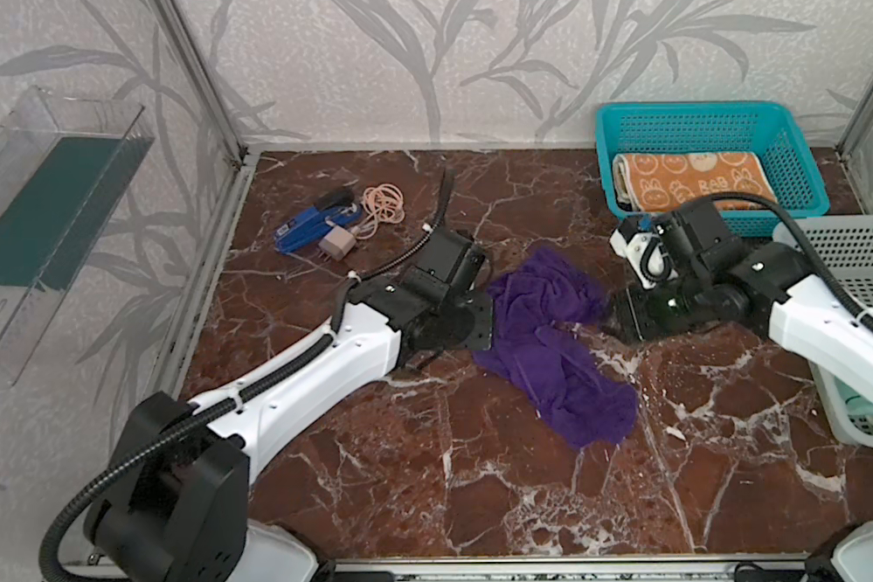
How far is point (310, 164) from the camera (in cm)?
123.8
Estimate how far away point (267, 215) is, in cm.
115.2
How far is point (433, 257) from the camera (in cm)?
67.9
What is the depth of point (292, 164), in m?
1.237
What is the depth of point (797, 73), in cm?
117.6
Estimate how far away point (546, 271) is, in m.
1.024
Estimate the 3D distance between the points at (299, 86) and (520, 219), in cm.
47.4
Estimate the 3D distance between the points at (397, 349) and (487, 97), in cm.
70.2
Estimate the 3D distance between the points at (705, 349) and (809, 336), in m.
0.444
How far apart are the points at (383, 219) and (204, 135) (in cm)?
39.3
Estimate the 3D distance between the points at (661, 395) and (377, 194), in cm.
58.5
